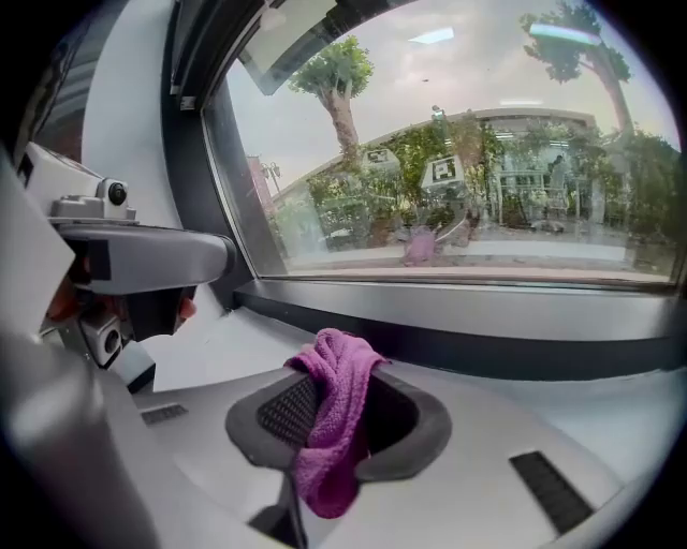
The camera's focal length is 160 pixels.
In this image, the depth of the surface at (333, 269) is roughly 29.7 centimeters.
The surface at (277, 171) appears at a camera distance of 27.5 centimeters.
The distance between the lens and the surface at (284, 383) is 6.8 centimeters.
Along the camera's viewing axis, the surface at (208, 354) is 26.0 centimeters out.
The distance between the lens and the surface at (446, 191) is 14.7 centimeters.
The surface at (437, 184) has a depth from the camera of 14.9 centimeters.
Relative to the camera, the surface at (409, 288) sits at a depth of 18.4 centimeters.
